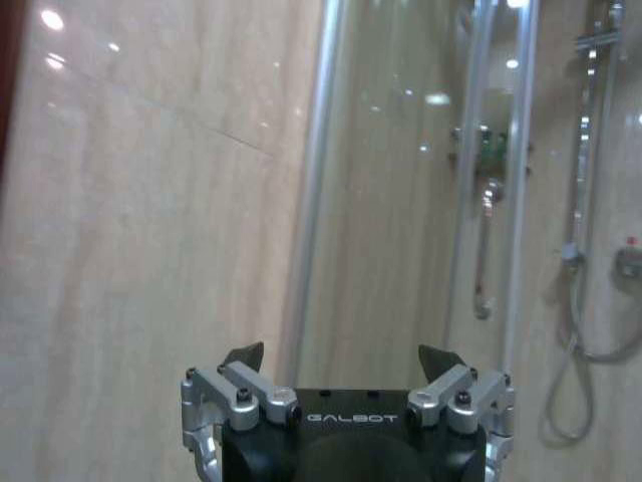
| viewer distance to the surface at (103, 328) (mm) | 529 |
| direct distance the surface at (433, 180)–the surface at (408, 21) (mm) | 390 |
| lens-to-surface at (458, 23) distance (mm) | 1189 |
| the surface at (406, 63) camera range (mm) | 1009 |
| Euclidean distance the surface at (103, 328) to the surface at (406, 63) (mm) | 937 |
